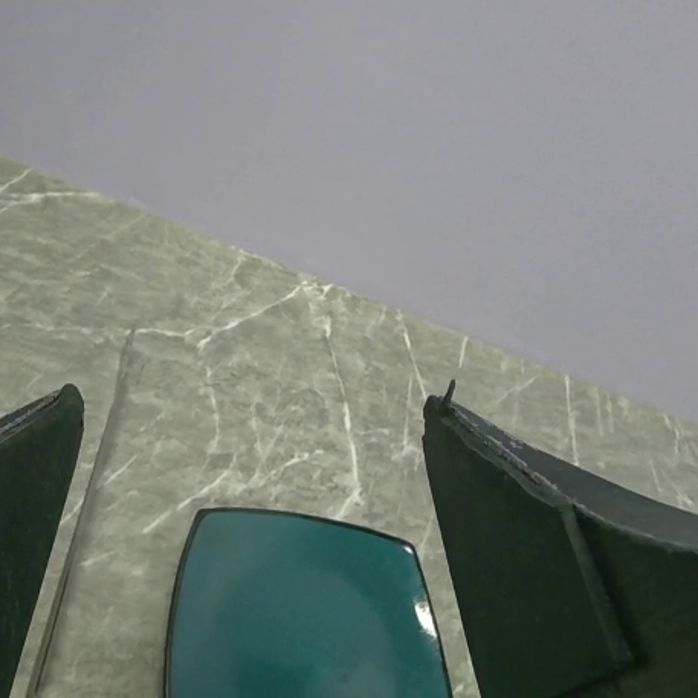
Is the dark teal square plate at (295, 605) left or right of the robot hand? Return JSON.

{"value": "right"}

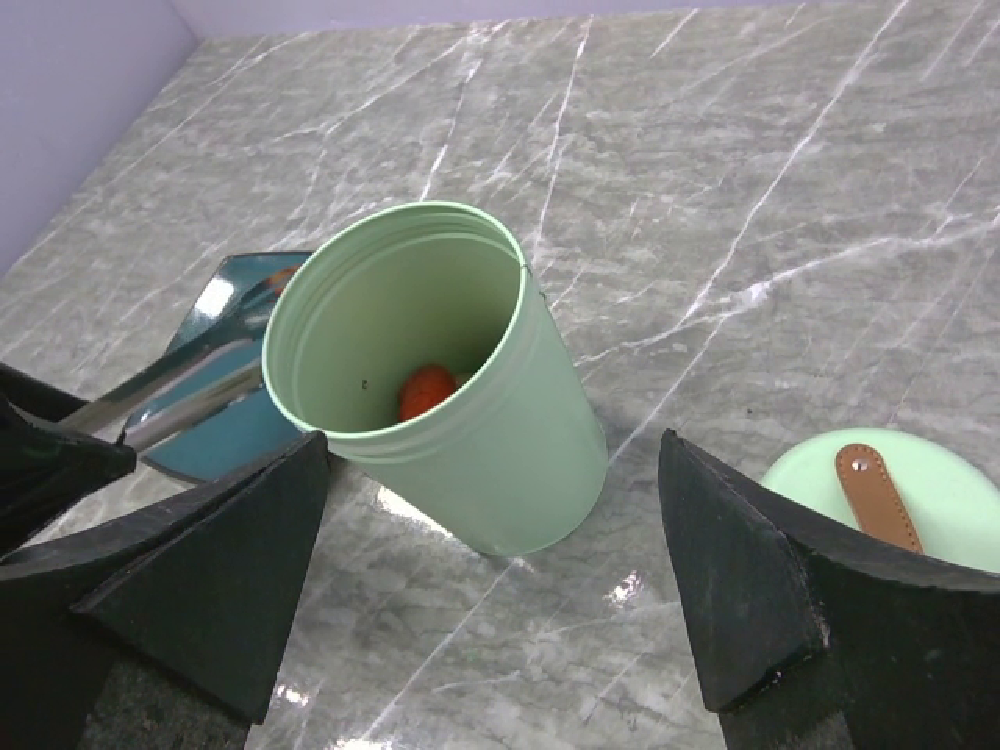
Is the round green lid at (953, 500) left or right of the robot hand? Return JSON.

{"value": "right"}

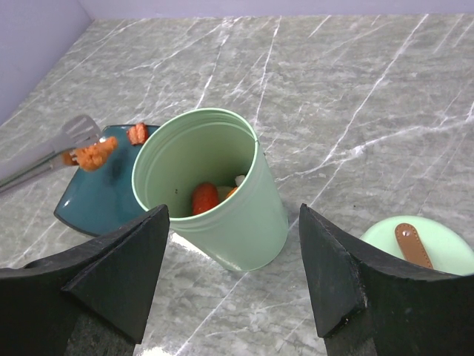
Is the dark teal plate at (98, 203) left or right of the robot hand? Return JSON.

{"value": "left"}

